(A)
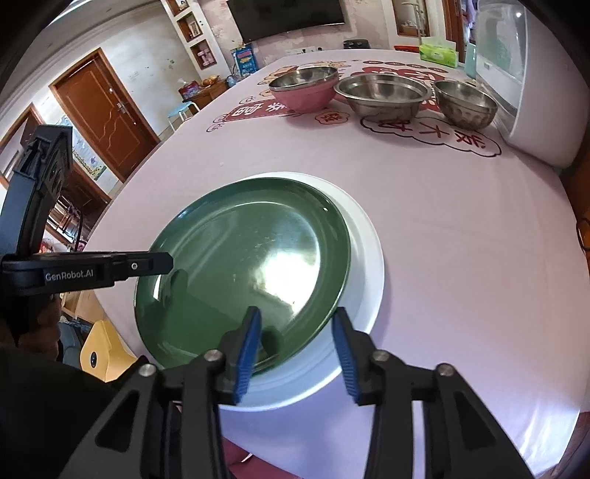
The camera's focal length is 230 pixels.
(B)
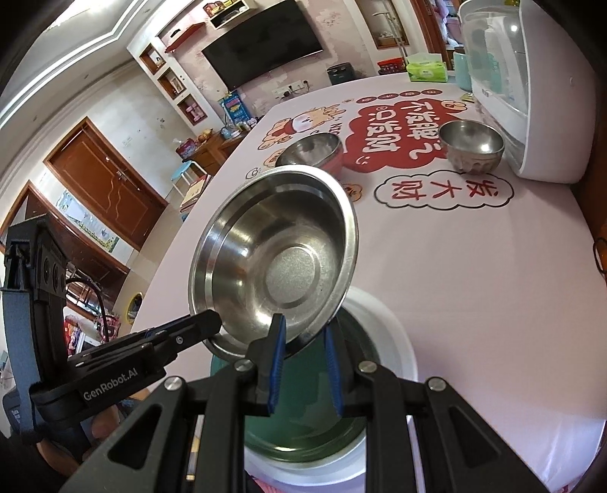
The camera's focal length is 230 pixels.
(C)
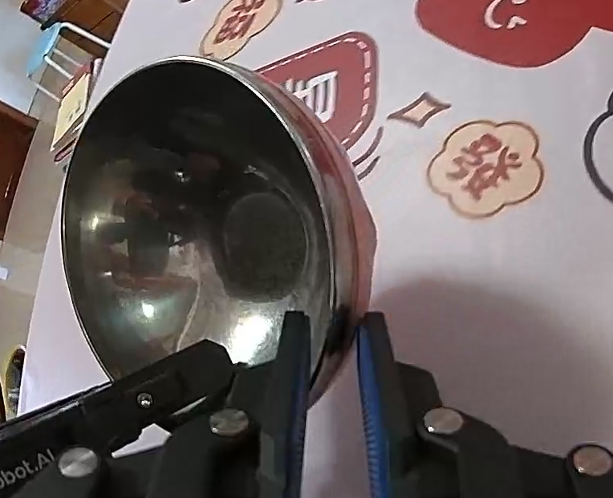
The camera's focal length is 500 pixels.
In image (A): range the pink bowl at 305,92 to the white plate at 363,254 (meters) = 0.274
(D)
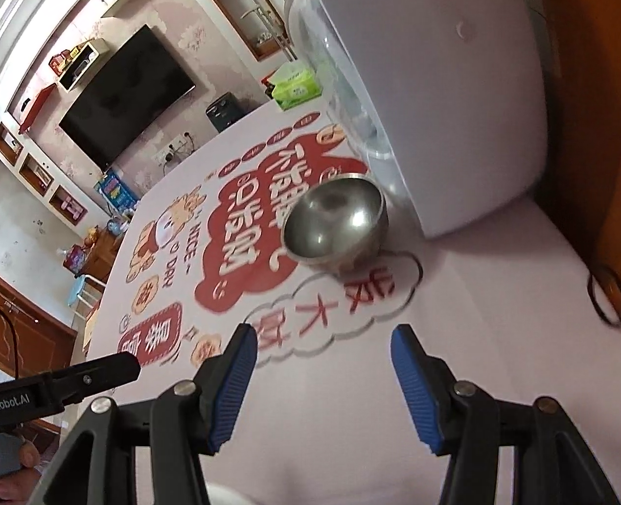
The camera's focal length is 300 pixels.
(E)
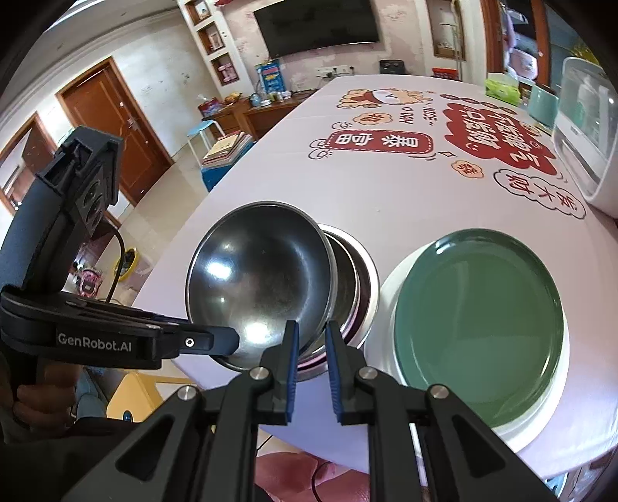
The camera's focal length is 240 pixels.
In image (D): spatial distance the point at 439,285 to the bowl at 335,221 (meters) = 0.124
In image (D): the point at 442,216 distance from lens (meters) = 0.234
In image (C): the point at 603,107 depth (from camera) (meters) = 0.182
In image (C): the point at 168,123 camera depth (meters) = 0.167
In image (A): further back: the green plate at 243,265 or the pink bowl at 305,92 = pink bowl
